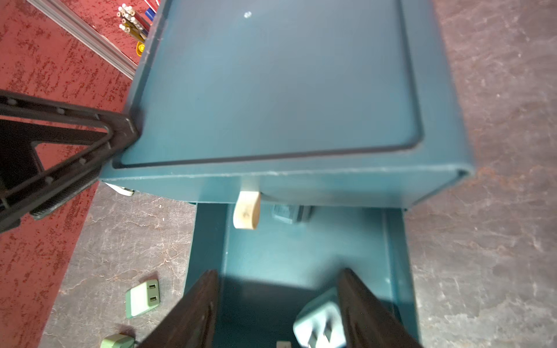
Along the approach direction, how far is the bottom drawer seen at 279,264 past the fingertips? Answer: 8.8 cm.
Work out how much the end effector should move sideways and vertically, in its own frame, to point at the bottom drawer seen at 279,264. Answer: Right: 0.4 cm, down: 9.5 cm.
